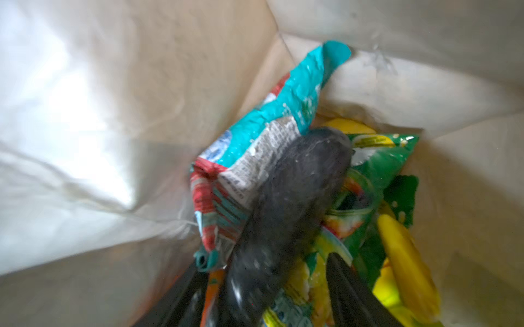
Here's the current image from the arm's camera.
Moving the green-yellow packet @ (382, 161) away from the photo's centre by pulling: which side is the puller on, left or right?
right
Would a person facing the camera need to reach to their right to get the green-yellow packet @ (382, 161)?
no
